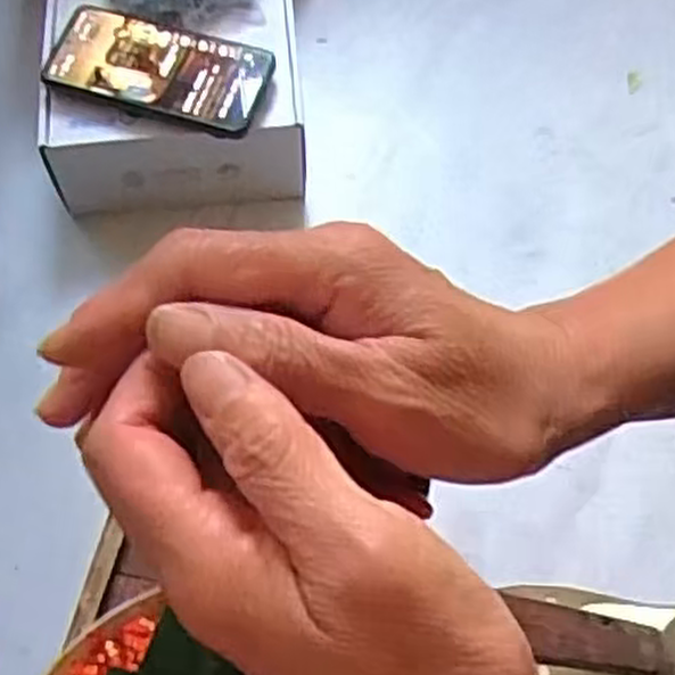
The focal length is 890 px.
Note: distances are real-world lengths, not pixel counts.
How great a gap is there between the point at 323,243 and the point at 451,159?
551mm

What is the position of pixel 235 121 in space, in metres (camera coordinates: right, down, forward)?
(-0.075, -0.159, 0.651)

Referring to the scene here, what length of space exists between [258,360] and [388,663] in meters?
0.078

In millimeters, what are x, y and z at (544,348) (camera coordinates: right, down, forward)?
(60, 3, 266)

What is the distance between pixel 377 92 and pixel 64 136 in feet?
1.001

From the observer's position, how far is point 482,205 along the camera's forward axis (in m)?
0.733

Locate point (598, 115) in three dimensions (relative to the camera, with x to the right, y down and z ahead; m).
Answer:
(0.232, -0.199, 0.815)

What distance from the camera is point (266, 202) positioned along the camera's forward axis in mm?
754

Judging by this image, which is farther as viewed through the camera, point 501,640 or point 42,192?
point 42,192

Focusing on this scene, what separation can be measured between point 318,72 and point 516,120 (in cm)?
18.2

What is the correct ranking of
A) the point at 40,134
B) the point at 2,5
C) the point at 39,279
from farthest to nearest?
the point at 2,5, the point at 39,279, the point at 40,134

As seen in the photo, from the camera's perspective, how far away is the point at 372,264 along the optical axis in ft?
0.784

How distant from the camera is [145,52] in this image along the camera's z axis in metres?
0.675

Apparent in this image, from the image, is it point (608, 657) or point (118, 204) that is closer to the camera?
point (608, 657)

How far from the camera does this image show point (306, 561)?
19.4 cm

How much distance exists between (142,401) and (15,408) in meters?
0.477

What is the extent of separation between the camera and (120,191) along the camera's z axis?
0.714m

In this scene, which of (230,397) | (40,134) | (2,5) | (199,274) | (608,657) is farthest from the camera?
(2,5)

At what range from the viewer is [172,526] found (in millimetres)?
210

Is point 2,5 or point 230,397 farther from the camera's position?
point 2,5

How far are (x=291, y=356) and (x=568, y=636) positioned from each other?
262 mm

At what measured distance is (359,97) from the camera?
824 millimetres

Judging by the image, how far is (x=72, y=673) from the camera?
1.198ft
